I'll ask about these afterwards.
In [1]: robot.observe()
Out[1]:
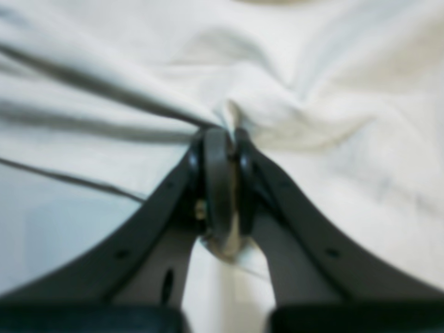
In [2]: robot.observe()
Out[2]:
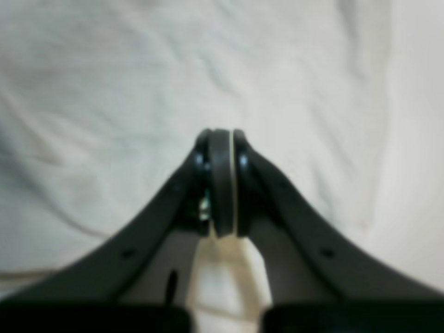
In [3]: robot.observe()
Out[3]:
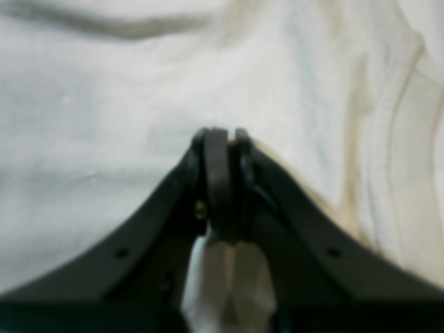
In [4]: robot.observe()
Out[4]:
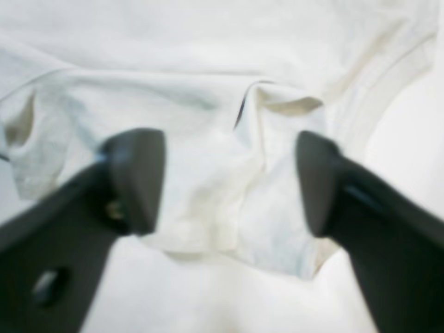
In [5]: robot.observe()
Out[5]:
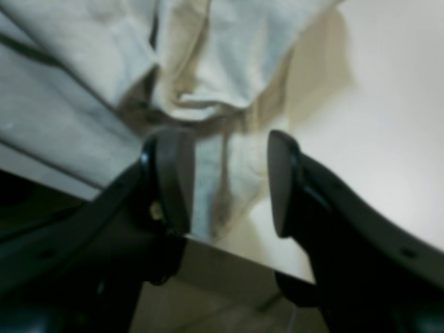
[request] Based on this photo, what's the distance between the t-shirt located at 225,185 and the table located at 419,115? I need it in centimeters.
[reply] Roughly 12.4 cm in a straight line.
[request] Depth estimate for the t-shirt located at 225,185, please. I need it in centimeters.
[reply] Somewhere near 15.0 cm.
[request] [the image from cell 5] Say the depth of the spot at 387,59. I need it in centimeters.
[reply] About 14.7 cm from the camera.
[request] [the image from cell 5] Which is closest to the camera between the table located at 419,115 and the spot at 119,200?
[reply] The nearer one is the spot at 119,200.
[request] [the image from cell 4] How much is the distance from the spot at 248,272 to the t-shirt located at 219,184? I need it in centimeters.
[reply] Roughly 7.7 cm.
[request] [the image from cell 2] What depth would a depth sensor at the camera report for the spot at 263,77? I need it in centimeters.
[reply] That's 18.4 cm.
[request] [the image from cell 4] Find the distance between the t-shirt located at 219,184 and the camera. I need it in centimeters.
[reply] That's 16.7 cm.
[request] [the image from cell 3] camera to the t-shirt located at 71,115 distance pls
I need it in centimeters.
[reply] Somewhere near 12.3 cm.
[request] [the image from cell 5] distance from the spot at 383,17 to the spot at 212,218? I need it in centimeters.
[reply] About 15.8 cm.
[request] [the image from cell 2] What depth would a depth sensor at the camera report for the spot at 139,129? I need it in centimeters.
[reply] Somewhere near 17.5 cm.
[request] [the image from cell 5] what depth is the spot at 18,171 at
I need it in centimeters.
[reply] Approximately 17.5 cm.
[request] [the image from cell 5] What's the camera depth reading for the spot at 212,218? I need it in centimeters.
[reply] The camera is 15.9 cm from the spot at 212,218.
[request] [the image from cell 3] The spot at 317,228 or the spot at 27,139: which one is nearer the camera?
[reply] I'd say the spot at 317,228.
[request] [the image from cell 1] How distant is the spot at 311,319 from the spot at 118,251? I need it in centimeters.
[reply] Estimated: 4.3 cm.
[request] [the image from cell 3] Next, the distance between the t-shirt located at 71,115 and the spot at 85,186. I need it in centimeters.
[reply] About 3.6 cm.
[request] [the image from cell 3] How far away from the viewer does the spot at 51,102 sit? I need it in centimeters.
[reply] It's about 12.3 cm away.
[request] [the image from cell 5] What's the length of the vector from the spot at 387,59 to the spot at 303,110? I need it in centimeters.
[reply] I get 5.7 cm.
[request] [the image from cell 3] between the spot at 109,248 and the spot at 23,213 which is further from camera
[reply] Farther: the spot at 23,213
